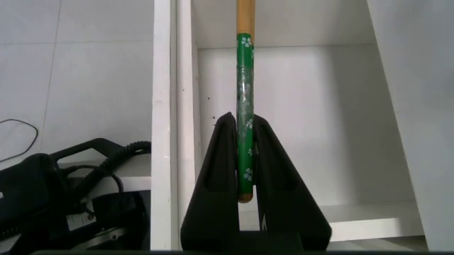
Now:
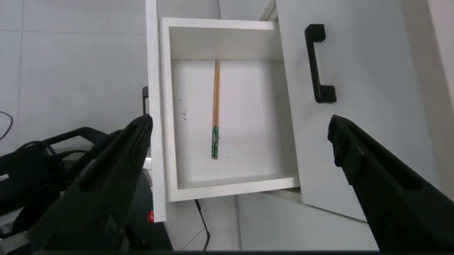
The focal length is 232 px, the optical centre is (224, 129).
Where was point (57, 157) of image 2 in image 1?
[60, 174]
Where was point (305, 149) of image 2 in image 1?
[440, 166]
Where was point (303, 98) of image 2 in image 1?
[431, 68]
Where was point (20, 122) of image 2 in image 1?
[45, 134]
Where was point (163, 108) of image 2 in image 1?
[178, 100]
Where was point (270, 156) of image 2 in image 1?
[338, 178]
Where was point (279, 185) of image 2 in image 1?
[372, 232]
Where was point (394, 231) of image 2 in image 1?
on the gripper
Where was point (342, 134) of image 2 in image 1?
on the gripper
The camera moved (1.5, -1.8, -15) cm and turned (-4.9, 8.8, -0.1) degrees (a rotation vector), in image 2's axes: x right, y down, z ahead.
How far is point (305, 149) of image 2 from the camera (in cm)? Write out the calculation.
In image 1: (440, 166)
Lens distortion: small
Corrected for the turn = (440, 166) rotated by (4.9, -8.8, 0.1) degrees = (380, 143)
Disparity in x = 380 - 305 = 75 px
Pixels from centre = 380 - 224 = 156 px
Depth = (focal length * move right - pixels from centre * move ahead) / disparity = (232 * 1.5 - 156 * (-15)) / 75 = (348 - (-2340)) / 75 = 2688 / 75 = 35.8 cm
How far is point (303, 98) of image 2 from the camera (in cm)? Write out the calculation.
In image 1: (431, 68)
Lens distortion: small
Corrected for the turn = (431, 68) rotated by (4.9, -8.8, 0.1) degrees = (378, 55)
Disparity in x = 378 - 303 = 75 px
Pixels from centre = 378 - 224 = 154 px
Depth = (focal length * move right - pixels from centre * move ahead) / disparity = (232 * 1.5 - 154 * (-15)) / 75 = (348 - (-2310)) / 75 = 2658 / 75 = 35.4 cm
